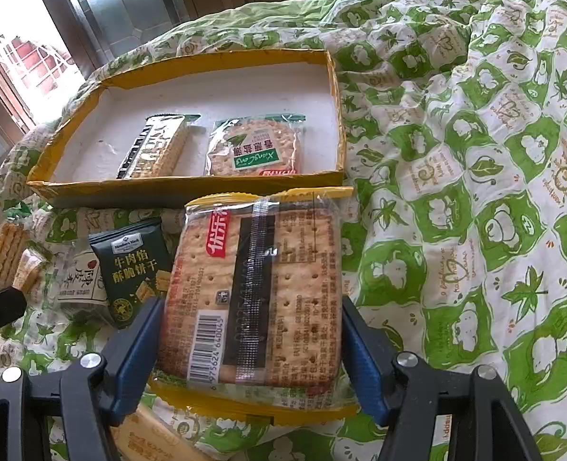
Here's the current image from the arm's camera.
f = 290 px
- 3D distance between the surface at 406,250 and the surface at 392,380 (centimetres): 9.4
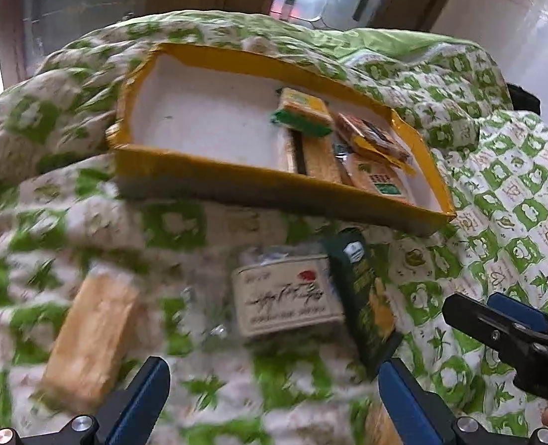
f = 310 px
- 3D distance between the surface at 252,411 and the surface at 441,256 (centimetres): 23.1
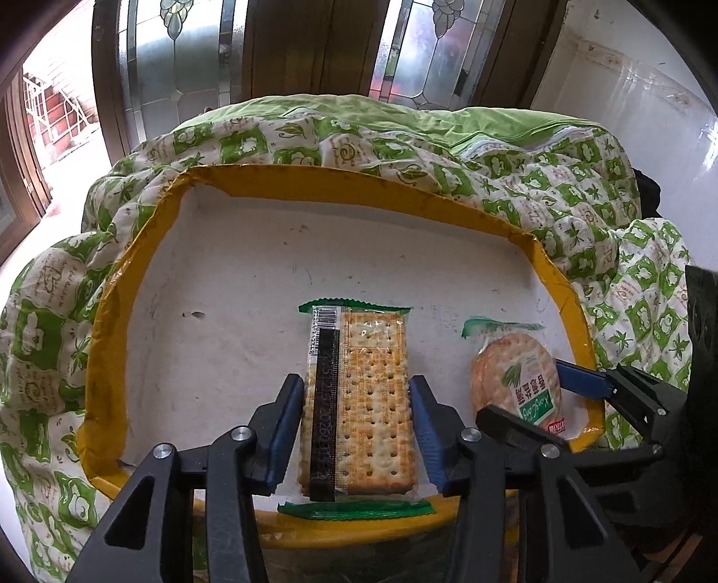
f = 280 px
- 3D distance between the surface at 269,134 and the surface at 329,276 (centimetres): 14.2
